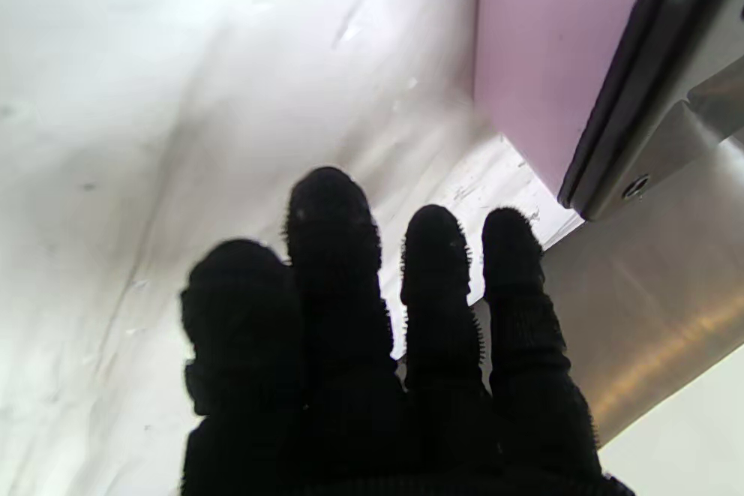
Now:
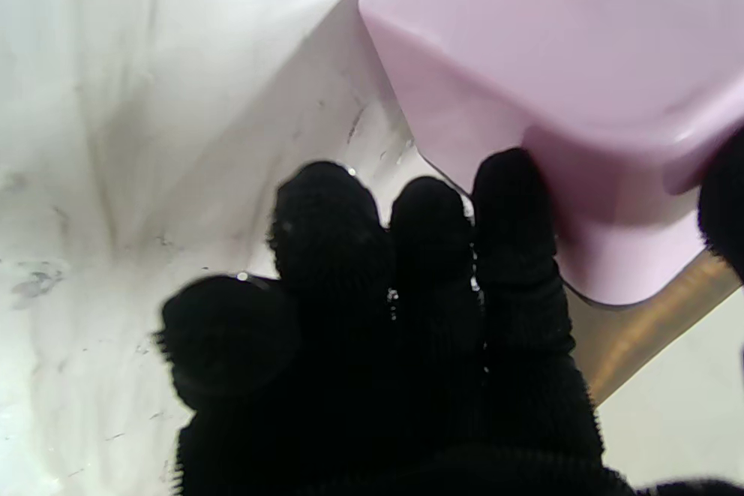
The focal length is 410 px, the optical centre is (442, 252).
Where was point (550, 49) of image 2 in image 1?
out of view
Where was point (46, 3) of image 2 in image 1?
out of view
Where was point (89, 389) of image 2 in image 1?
out of view
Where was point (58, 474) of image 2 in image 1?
out of view
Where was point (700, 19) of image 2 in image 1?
out of view
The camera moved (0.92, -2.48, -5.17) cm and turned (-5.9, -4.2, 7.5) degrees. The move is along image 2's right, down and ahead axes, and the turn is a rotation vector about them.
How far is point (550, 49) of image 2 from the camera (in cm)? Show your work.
In image 1: out of view, so can't triangulate
Estimated depth ≈ 8.4 cm
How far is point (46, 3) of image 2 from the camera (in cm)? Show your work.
In image 1: out of view, so can't triangulate
Estimated depth ≈ 8.4 cm
